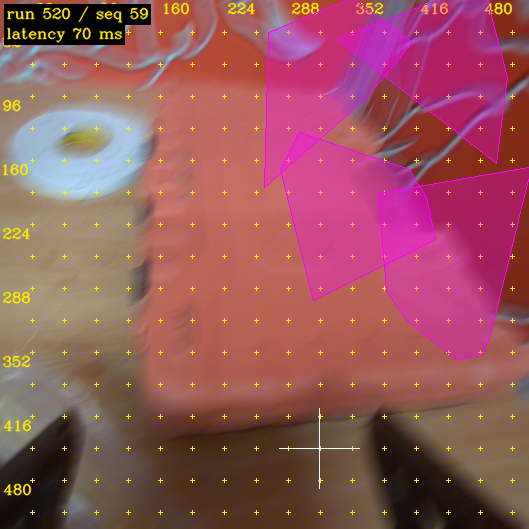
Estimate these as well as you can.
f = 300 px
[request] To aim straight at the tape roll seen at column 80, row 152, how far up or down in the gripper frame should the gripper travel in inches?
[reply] up: 1.8 inches
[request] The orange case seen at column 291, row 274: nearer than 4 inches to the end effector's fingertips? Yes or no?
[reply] yes
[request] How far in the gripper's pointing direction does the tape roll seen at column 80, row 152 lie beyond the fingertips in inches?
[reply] 9.3 inches
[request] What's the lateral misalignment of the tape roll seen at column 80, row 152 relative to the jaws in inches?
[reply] left: 5.6 inches
